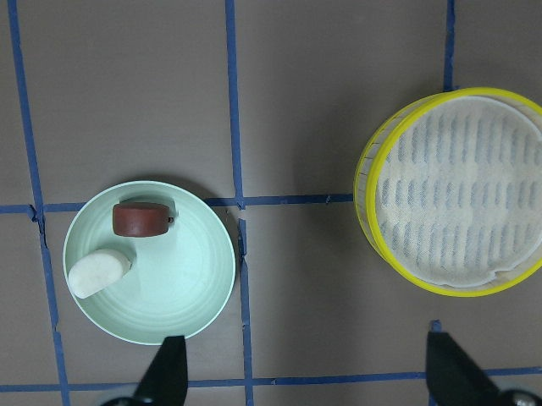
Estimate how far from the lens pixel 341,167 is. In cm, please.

46.6 cm.

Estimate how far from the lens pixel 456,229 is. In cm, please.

45.1 cm.

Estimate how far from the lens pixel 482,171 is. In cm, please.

44.0 cm.

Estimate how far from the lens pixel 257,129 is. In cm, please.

45.9 cm.

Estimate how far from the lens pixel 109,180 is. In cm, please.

46.8 cm.

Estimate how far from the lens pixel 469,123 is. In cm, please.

43.1 cm.

